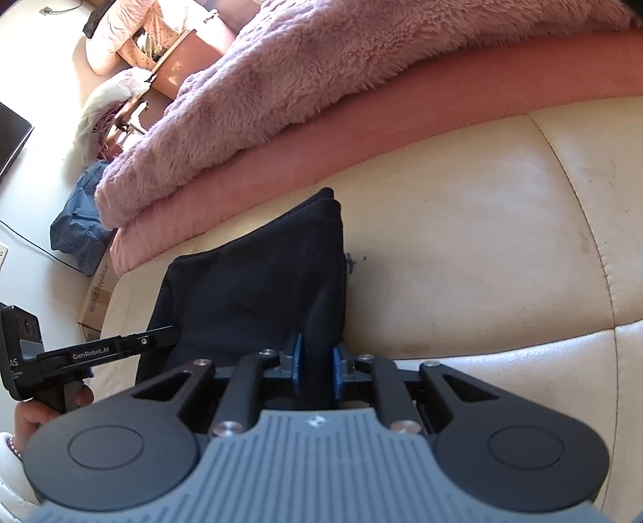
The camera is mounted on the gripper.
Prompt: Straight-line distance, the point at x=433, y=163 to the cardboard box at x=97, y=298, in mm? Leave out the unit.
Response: 1301

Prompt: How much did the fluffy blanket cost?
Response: I can't tell its price from the photo.

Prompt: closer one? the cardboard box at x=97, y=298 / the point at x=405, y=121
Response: point at x=405, y=121

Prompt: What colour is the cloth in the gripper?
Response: It is black.

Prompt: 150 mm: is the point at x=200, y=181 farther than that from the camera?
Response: Yes.

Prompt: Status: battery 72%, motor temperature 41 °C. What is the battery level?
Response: The battery level is 72%.

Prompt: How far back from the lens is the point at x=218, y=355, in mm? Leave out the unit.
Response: 196

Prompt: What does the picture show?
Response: A gripper holds a folded black cloth against a cream padded surface with pink bedding on top, while a hand holds a black device at the left.

